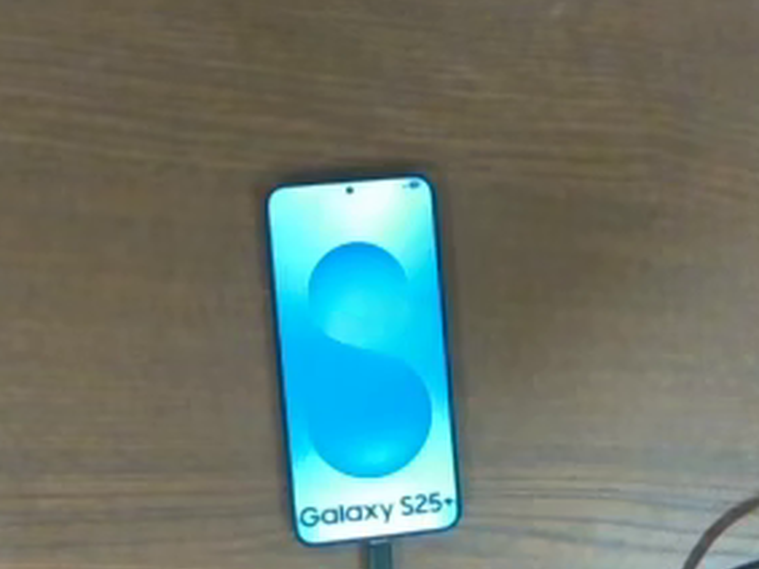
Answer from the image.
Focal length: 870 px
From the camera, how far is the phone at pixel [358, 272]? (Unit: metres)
0.38

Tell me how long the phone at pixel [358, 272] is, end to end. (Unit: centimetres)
16

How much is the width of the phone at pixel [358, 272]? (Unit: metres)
0.07

